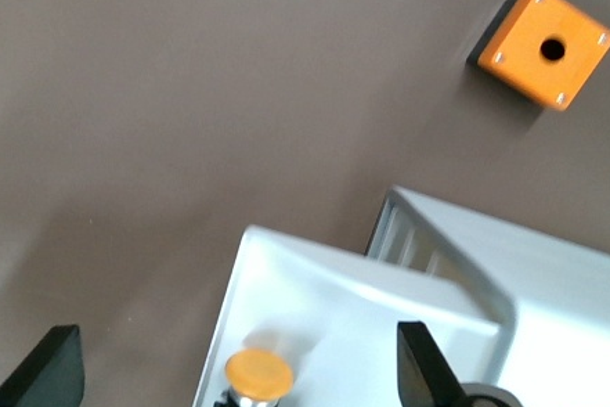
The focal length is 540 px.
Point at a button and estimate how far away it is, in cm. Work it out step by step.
Position in the image: (257, 374)
Endpoints: (237, 352), (282, 397)
Apparent size = sqrt((282 - 237)^2 + (397 - 352)^2) = 64 px
Real size: about 3.5 cm
Distance = focal length * real size / apparent size = 540 * 3.5 / 64 = 29.5 cm
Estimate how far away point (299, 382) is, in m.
0.315
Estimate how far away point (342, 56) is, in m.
0.503
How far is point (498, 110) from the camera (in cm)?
50.7
